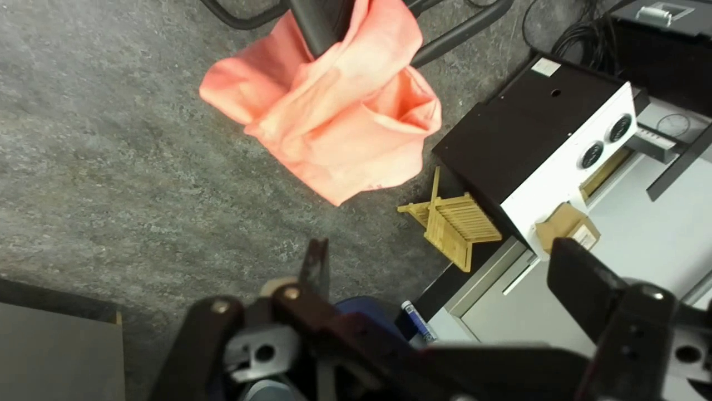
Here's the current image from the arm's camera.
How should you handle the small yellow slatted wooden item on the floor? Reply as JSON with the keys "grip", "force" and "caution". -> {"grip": "pinch one of the solid wooden bars", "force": "gentle", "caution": "the thin slats could snap if squeezed or knocked"}
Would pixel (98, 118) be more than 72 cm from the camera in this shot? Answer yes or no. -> Yes.
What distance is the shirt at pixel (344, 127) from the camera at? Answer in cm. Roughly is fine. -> Approx. 32 cm.
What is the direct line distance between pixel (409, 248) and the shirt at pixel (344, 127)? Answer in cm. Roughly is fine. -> Approx. 186 cm.
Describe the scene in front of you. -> A crumpled salmon-pink cloth hangs around a dark bar above a mottled grey floor. To the right are a dark-topped box with a white face, a small cardboard box and a yellow slatted wooden item, with black cables near the top corner. Parts of your dark gripper show along the bottom of the view.
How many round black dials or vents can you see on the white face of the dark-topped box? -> Two of them
